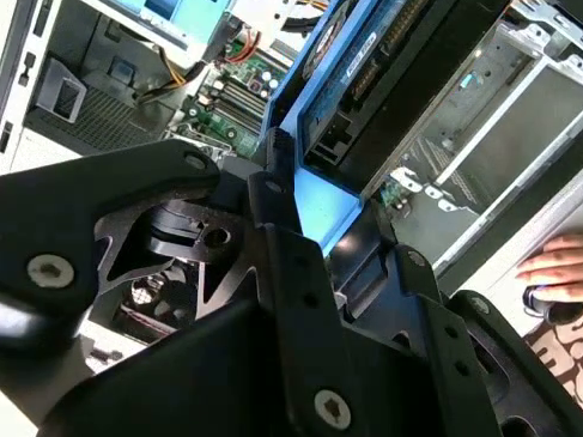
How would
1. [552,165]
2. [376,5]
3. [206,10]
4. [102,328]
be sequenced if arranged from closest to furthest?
[376,5]
[206,10]
[552,165]
[102,328]

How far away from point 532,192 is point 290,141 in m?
0.239

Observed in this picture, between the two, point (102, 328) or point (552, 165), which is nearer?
point (552, 165)

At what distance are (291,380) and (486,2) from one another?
107 millimetres

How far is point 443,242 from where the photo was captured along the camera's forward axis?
0.389 meters

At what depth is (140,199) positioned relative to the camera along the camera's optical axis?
0.296ft

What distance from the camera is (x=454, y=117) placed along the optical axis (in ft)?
1.554

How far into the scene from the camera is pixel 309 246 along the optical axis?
9.7cm

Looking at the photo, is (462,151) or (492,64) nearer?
(462,151)

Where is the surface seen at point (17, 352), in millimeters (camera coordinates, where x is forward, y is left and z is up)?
(65, 38, -19)

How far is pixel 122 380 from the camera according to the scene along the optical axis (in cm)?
6.3

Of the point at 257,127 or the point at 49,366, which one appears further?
the point at 257,127

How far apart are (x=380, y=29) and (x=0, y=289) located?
11.2 cm

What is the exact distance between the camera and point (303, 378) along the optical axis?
68 millimetres

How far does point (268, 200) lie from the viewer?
11.2 cm

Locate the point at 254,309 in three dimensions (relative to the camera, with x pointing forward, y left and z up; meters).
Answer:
(0.085, 0.007, -0.016)

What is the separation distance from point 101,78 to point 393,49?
15.00 inches

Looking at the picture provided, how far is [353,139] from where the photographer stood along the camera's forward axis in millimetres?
142

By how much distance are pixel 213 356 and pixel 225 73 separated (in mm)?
402

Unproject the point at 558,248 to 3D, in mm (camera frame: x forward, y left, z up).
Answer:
(540, -303, -34)

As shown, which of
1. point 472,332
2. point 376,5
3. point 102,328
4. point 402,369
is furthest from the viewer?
point 102,328

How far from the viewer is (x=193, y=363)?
0.228 feet

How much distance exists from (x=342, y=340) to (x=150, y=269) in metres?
0.050
